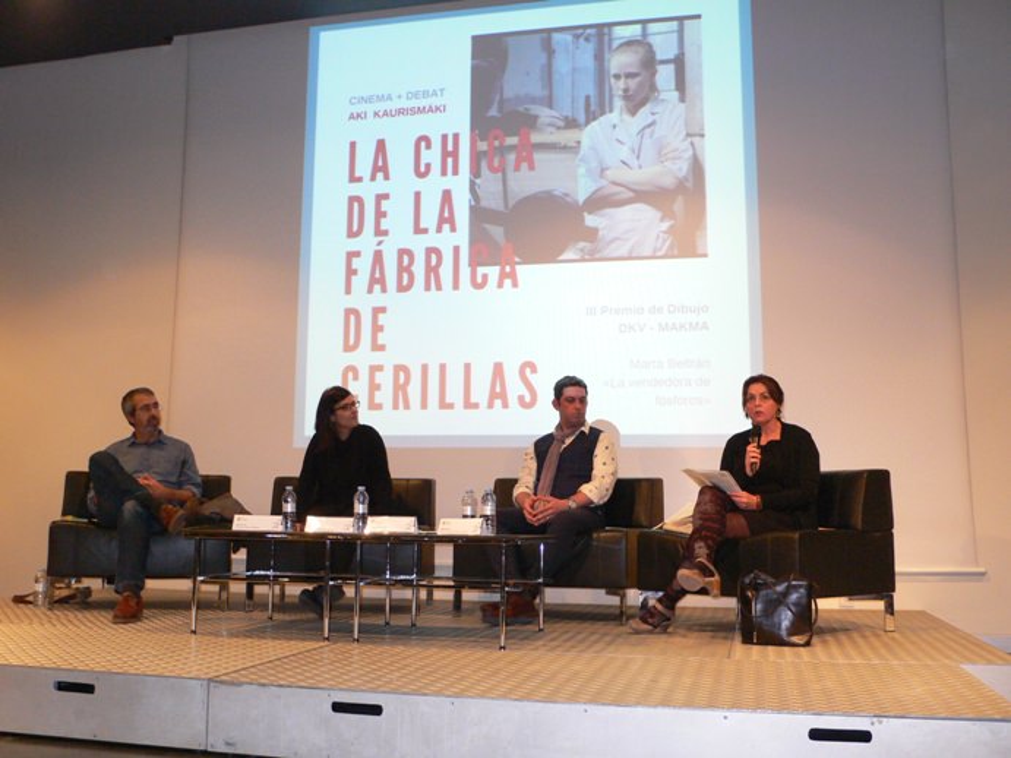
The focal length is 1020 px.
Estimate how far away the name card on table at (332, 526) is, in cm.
352.1
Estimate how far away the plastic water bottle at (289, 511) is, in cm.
367.6
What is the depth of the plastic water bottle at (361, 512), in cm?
361.1
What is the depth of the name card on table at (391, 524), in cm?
343.8
